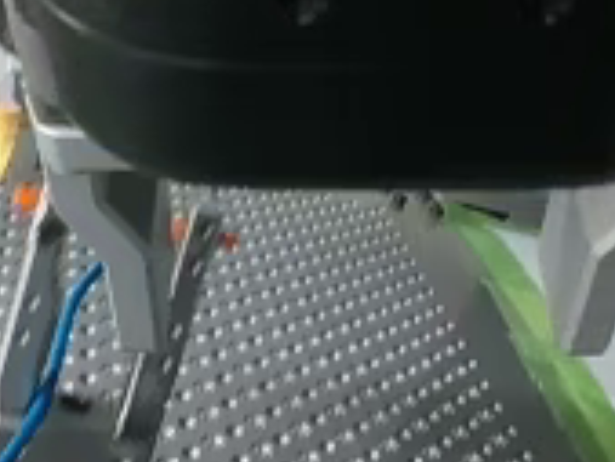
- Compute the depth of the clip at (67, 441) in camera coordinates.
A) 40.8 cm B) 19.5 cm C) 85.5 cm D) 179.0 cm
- B) 19.5 cm
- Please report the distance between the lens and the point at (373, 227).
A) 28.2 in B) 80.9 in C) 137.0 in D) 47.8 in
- A) 28.2 in
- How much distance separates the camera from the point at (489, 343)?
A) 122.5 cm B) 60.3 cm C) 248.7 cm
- B) 60.3 cm
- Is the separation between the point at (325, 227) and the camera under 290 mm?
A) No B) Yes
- A) No
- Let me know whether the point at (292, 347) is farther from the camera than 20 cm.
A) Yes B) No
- A) Yes
